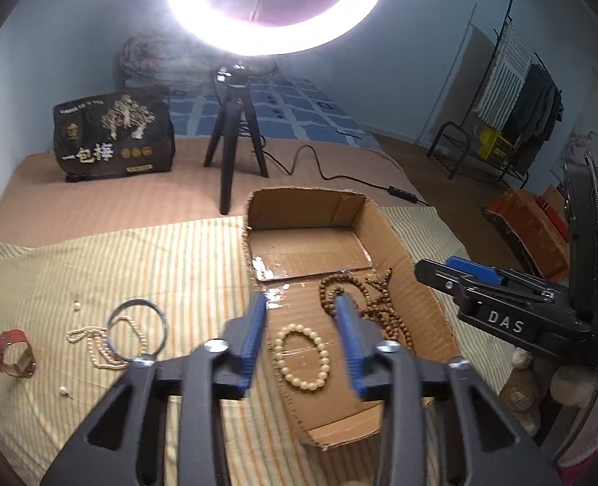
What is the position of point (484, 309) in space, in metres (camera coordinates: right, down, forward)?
(0.097, 0.036, 0.098)

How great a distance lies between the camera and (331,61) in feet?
4.135

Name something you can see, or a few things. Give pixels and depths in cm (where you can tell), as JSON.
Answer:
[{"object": "cream bead bracelet", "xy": [302, 359]}, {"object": "pearl necklace", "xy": [96, 344]}, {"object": "black tripod", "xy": [231, 146], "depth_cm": 30.3}, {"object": "black snack bag", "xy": [113, 134], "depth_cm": 28.0}, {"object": "open cardboard box", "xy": [419, 289]}, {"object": "brown wooden bead necklace", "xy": [382, 316]}]

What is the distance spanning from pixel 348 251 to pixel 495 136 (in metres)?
2.063

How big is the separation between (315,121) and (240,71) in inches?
20.06

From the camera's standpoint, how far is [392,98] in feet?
5.026

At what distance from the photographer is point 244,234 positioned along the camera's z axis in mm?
223

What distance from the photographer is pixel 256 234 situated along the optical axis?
30.4cm

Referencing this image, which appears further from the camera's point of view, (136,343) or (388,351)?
(136,343)

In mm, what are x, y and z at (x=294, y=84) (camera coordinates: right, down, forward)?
(-24, -820, 1084)

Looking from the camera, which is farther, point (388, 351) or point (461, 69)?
point (461, 69)

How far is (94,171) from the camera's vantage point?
300 mm

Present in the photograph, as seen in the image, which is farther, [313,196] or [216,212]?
[216,212]

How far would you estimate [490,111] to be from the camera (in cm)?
122.6

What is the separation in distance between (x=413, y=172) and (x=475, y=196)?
629 mm

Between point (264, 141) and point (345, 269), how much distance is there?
0.350m

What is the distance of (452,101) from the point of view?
5.096 feet

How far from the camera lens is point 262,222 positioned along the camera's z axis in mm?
304
